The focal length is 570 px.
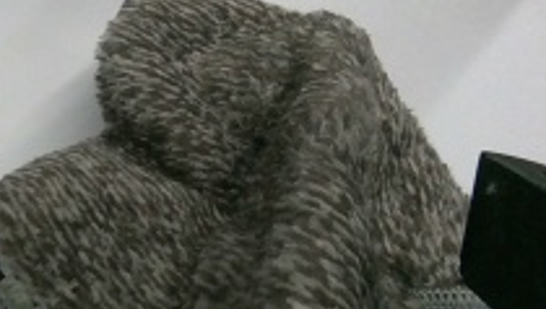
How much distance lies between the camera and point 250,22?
17.2 cm

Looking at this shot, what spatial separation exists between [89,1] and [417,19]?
14.3 centimetres

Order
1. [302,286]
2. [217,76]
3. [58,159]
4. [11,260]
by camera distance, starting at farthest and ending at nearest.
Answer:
[217,76] → [58,159] → [11,260] → [302,286]

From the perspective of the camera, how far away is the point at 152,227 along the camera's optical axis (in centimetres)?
14.0

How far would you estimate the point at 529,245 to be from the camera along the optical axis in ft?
0.308

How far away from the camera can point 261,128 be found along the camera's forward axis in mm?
156

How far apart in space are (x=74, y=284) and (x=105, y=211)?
0.064ft

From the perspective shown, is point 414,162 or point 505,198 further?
point 414,162

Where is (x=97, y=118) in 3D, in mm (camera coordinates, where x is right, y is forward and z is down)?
(-64, 200, -13)

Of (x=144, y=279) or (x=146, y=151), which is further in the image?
(x=146, y=151)

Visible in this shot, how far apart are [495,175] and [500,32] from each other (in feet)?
0.613

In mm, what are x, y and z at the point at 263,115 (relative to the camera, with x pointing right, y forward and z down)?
(-3, 155, -11)

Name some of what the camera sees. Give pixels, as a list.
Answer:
- grey cloth (253, 258)

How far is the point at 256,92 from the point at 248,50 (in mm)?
15

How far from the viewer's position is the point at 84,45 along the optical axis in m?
0.215

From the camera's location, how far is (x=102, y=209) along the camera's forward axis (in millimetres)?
137

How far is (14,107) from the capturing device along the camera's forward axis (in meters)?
0.194

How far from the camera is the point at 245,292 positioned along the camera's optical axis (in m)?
0.109
